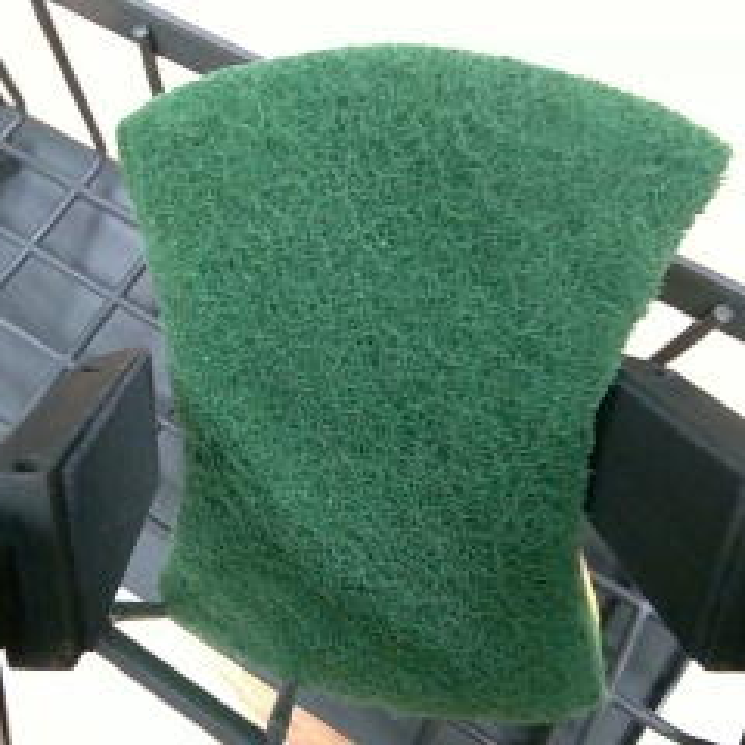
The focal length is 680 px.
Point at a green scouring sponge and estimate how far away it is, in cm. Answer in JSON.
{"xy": [417, 206], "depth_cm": 7.6}
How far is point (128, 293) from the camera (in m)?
0.177
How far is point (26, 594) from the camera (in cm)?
6.9
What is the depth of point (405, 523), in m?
0.085
